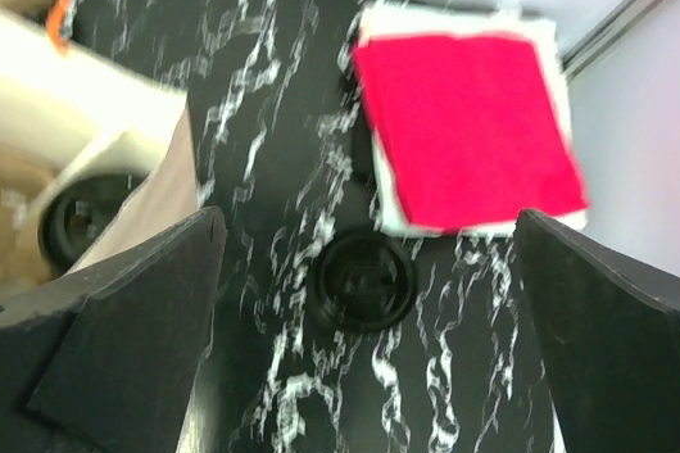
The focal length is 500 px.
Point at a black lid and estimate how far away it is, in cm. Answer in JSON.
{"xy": [362, 285], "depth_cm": 43.3}
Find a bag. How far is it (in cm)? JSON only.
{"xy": [51, 118], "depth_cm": 31.9}
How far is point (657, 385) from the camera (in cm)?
7.6
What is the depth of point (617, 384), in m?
0.088
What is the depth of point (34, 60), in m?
0.249
